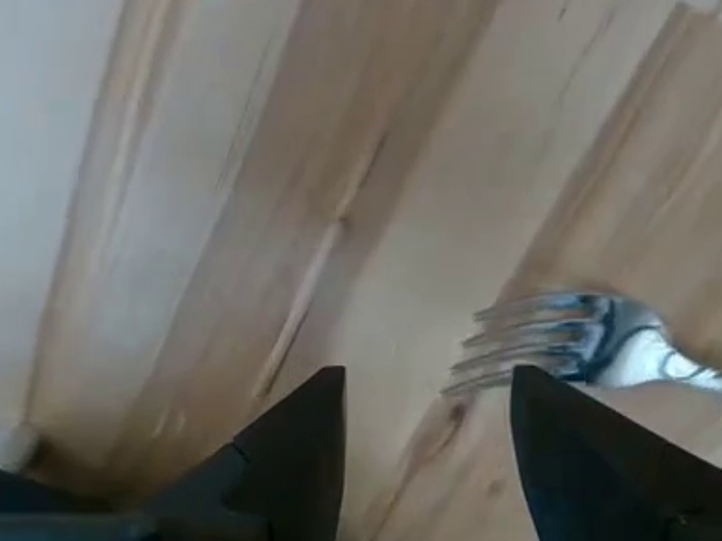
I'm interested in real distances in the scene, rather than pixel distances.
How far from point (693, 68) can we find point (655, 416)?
0.304ft

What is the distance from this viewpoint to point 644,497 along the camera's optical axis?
0.061 meters

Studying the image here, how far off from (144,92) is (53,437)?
0.099 metres

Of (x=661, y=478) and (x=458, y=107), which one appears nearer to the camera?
(x=661, y=478)

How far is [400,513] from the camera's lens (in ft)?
0.595

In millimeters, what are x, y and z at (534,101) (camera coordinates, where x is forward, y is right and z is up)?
(133, 38, 37)

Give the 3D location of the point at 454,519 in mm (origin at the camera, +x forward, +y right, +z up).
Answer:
(180, 28, -76)

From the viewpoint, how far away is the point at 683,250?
148mm

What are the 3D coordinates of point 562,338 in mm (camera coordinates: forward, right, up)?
(151, 51, -17)

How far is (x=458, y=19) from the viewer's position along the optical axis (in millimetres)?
126

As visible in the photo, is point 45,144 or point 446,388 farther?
point 446,388

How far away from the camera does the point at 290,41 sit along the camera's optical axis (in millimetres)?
128

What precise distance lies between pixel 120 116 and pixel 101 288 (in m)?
0.043

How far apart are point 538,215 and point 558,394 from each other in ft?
0.207

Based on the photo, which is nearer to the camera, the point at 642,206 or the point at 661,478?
the point at 661,478

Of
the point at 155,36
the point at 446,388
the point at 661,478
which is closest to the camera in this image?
the point at 661,478

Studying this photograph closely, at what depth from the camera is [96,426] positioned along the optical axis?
0.166 meters

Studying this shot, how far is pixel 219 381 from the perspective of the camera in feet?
0.527

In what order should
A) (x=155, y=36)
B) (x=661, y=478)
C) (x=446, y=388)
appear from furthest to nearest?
(x=446, y=388) → (x=155, y=36) → (x=661, y=478)

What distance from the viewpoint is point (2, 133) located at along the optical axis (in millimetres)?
135

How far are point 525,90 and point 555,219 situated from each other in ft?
0.103

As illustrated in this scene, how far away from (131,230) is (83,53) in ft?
0.129

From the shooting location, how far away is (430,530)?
0.597ft
